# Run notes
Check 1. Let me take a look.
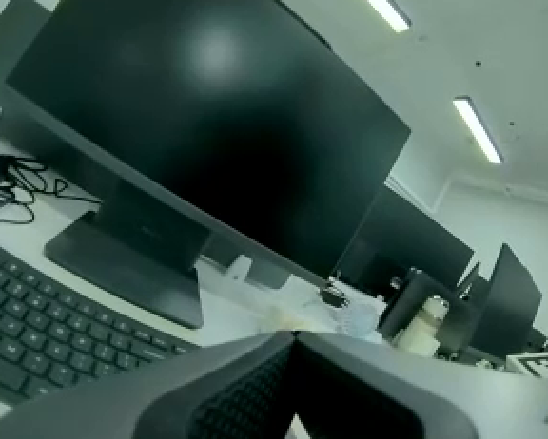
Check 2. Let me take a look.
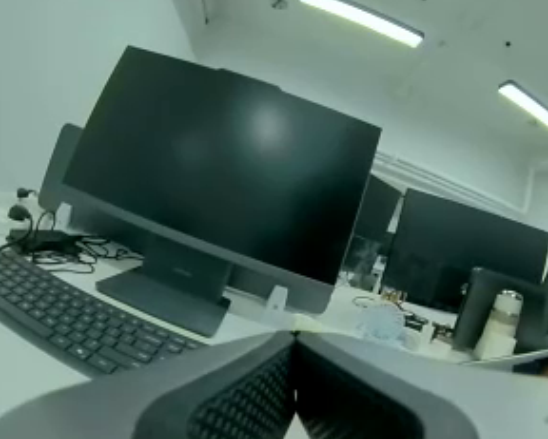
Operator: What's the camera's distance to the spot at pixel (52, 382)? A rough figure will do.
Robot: roughly 0.21 metres
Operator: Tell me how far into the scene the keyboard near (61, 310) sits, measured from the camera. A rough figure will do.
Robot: roughly 0.29 metres
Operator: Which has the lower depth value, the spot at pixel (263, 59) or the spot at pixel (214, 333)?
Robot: the spot at pixel (214, 333)
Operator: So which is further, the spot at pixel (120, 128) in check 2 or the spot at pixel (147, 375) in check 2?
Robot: the spot at pixel (120, 128) in check 2
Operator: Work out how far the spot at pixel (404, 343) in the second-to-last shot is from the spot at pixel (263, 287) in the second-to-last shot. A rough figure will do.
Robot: roughly 0.48 metres
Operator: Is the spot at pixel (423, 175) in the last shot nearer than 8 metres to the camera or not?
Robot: yes
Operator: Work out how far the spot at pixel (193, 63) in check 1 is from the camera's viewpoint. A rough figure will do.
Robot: roughly 0.32 metres
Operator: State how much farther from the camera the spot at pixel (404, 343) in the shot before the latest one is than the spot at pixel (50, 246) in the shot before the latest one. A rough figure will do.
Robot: roughly 0.50 metres
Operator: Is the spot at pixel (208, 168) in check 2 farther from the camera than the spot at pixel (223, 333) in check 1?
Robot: yes
